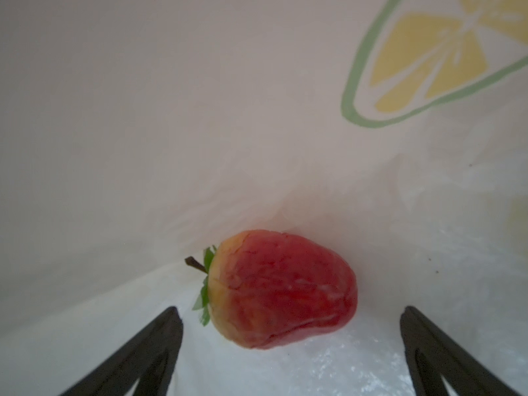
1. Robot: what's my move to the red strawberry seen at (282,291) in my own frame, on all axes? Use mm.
Left by 2 mm, up by 1 mm and forward by 12 mm
